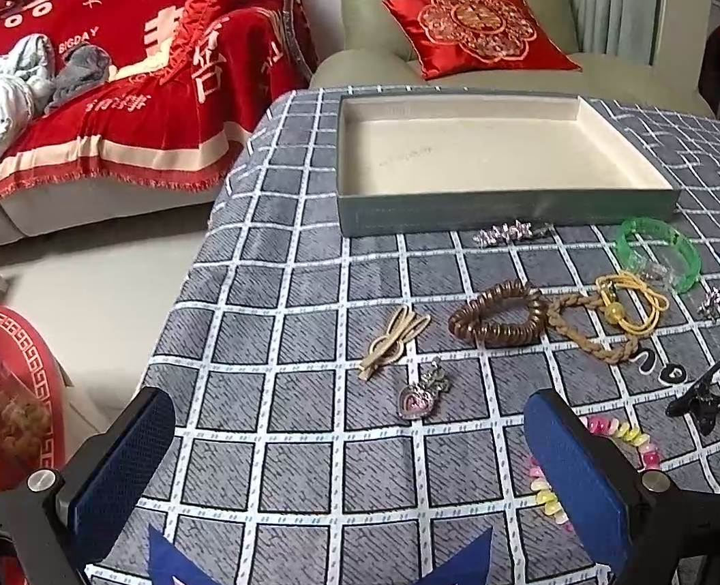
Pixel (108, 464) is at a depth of 7.1 cm.
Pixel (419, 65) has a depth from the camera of 98.6 cm.
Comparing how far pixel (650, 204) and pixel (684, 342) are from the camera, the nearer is pixel (684, 342).
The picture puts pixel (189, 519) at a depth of 16.6 cm.
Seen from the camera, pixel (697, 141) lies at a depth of 41.2 cm.
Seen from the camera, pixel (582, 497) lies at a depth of 7.2 cm.
